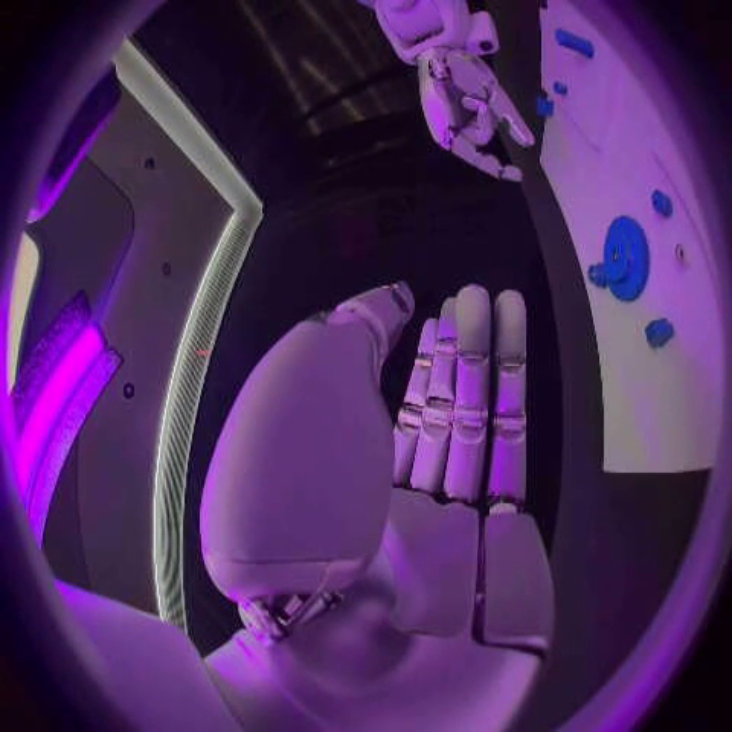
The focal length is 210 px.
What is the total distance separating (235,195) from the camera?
3.091 ft

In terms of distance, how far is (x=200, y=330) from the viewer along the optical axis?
91.0 cm

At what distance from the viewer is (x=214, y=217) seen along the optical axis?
2.908ft

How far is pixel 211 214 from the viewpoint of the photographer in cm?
86.2

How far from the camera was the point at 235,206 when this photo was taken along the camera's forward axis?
96.9cm

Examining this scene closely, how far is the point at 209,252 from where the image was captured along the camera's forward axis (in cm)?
92.6
